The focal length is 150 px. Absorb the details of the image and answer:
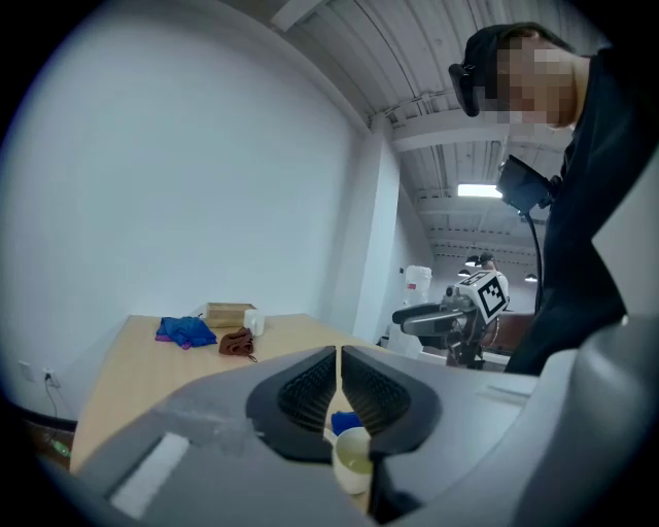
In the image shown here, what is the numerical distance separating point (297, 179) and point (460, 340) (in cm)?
106.6

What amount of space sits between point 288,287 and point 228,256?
40.7cm

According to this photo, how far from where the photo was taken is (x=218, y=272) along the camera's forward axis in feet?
2.146

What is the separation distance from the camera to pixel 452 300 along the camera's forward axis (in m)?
0.217

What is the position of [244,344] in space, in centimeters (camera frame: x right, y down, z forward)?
(-29.1, 25.8, 44.2)

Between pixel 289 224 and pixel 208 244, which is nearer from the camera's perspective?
pixel 208 244

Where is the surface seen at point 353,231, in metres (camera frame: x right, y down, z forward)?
(0.182, -0.305, 1.309)

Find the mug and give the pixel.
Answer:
[351, 461]

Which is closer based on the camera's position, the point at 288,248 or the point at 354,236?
the point at 288,248

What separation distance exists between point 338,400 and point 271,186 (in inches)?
39.43

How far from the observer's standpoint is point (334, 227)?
3.923 feet

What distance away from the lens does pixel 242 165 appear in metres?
0.650

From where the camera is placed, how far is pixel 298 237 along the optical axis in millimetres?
967

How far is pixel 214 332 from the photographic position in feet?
1.629

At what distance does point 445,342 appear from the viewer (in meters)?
0.201

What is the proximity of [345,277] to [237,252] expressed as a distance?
839 millimetres

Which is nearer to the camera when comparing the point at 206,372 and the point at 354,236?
the point at 206,372

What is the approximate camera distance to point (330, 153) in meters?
1.069
